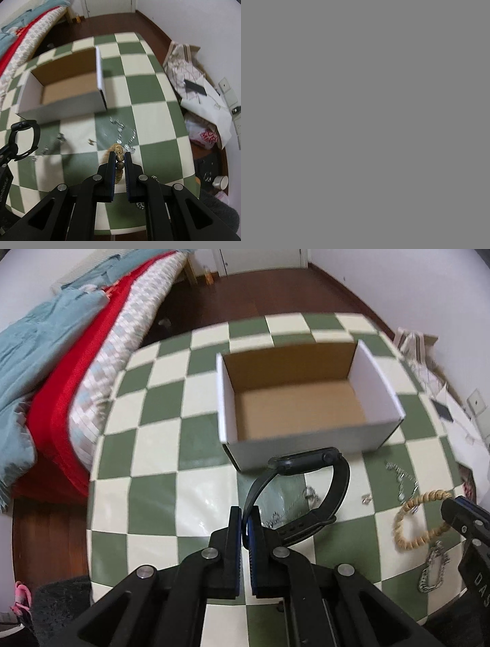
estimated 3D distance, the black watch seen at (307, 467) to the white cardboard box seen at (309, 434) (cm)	6.5
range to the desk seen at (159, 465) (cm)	25.8
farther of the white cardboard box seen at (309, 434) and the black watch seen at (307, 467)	white cardboard box
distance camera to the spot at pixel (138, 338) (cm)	49.8
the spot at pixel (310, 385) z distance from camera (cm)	27.2
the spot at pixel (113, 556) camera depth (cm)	21.1
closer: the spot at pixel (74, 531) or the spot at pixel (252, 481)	spot at pixel (252, 481)
